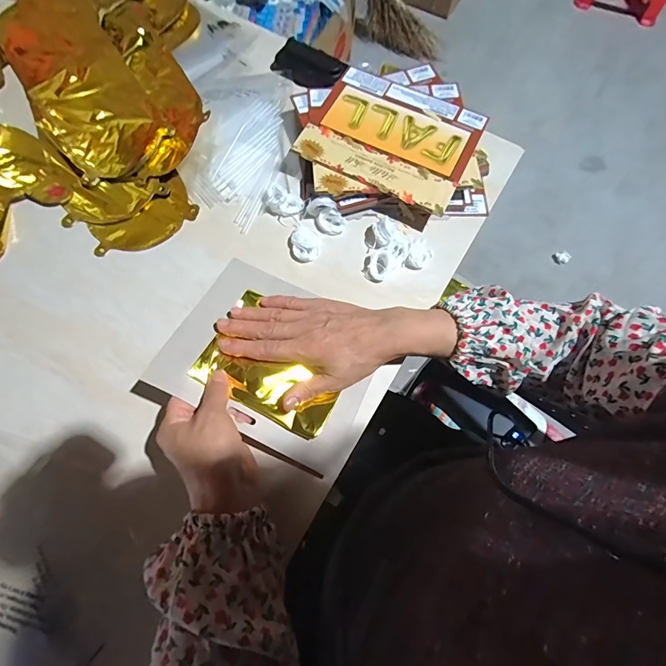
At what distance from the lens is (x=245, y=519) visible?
0.902 ft

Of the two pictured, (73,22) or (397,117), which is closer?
(397,117)

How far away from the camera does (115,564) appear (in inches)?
12.95

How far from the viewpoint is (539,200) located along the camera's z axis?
1.41 meters

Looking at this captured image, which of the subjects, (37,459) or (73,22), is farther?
(73,22)

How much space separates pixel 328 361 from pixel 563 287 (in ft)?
4.48

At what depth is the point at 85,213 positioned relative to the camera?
0.44 m

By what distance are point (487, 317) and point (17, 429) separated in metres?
0.46

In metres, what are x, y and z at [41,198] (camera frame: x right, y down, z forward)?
(-0.340, -0.157, 0.445)

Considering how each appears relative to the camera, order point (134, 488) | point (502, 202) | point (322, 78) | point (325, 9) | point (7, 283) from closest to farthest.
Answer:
1. point (134, 488)
2. point (7, 283)
3. point (322, 78)
4. point (325, 9)
5. point (502, 202)

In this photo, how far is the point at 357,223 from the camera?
451 mm

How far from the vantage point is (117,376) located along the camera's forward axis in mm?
382

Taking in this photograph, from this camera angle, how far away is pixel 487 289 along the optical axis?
0.40 metres

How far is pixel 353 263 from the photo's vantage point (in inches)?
17.10

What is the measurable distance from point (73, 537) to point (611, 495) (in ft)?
1.37

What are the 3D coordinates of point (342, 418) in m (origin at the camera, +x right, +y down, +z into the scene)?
(0.009, 0.082, 0.366)

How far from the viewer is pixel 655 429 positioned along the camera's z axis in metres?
0.26

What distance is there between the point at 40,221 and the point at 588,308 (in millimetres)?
586

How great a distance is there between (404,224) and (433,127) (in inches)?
4.91

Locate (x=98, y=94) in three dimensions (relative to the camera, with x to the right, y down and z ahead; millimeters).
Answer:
(-300, -306, 489)

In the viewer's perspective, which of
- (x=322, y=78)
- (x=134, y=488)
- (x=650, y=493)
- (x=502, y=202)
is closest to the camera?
(x=650, y=493)

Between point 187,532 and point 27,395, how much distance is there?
240 millimetres
